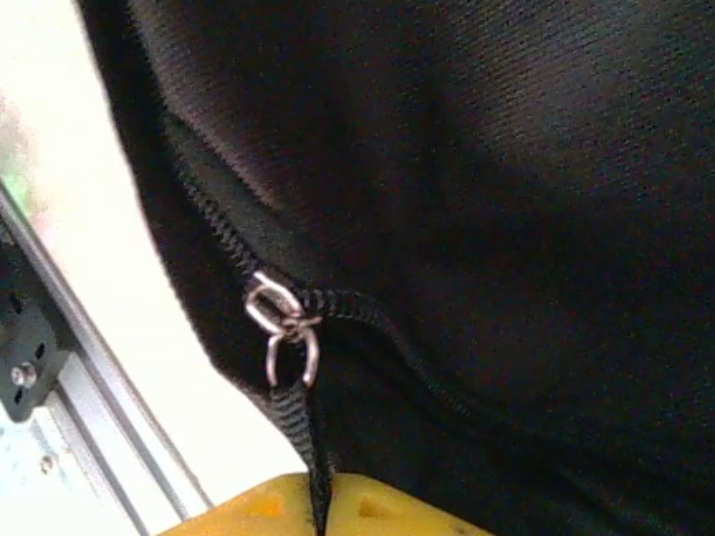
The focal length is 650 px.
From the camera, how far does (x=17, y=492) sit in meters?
0.364

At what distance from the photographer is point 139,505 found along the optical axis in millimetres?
301

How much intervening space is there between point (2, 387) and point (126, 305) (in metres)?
0.116

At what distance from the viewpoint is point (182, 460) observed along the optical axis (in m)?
0.284

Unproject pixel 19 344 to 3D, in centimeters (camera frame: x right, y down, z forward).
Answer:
(-18.5, 4.2, 34.4)

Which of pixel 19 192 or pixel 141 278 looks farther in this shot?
pixel 19 192

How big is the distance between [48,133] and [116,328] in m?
0.118

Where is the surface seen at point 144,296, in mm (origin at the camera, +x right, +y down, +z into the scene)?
(-99, 13, 298)

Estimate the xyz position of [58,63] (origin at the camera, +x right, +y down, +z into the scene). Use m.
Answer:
(-0.159, -0.109, 0.335)

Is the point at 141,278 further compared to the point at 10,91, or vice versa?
the point at 10,91

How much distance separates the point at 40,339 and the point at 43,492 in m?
0.088

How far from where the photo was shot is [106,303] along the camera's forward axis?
314mm

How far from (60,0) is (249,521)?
34.1 centimetres

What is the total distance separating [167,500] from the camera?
0.949 feet

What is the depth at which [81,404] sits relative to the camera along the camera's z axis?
1.073ft

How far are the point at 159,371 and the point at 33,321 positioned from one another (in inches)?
3.68

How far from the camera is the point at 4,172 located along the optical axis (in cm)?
36.8

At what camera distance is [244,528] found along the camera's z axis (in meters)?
0.074

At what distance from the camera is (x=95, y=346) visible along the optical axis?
0.320 m

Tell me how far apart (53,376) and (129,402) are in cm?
6.3
